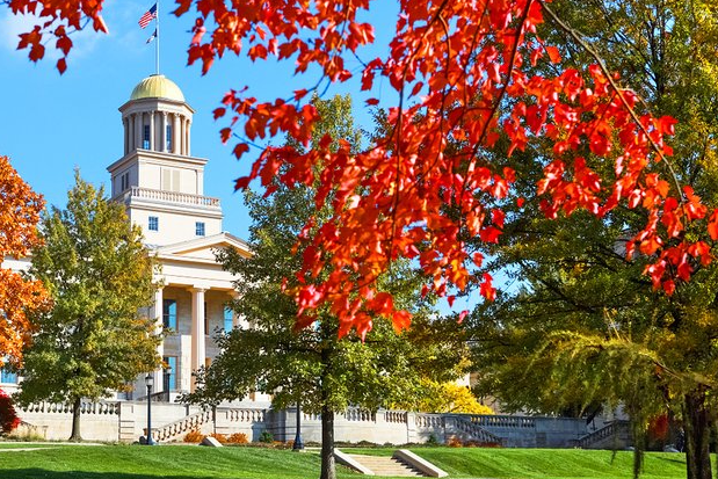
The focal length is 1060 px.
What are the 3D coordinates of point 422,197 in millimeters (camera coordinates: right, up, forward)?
(436, 285, 7224)

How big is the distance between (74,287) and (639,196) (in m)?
39.5

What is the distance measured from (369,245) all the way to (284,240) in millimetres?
21168

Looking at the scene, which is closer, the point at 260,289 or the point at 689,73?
the point at 689,73

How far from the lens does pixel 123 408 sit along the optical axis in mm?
55134

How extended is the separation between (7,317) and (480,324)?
1303cm

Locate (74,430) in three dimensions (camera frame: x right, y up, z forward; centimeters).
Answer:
(-1282, -864, 4786)

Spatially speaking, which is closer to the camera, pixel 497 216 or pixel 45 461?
pixel 497 216

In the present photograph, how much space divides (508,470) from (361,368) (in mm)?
14630

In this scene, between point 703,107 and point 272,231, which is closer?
point 703,107

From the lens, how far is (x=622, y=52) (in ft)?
59.2

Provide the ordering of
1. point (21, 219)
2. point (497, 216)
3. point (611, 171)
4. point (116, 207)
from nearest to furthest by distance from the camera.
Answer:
1. point (497, 216)
2. point (611, 171)
3. point (21, 219)
4. point (116, 207)

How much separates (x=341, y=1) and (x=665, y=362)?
30.7 ft

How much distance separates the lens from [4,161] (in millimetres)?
25916

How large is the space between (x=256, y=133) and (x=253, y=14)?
0.91 meters

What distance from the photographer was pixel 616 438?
12.7 metres

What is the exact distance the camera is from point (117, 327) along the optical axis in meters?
45.7

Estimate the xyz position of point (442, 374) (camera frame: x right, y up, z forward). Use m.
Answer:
(1.71, -2.75, 21.59)

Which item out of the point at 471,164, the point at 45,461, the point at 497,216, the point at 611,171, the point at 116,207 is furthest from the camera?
the point at 116,207

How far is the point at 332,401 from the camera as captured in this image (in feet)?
89.3

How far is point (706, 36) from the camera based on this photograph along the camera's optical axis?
17.0m

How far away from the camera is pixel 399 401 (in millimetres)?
28336

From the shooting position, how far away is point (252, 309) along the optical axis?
1098 inches
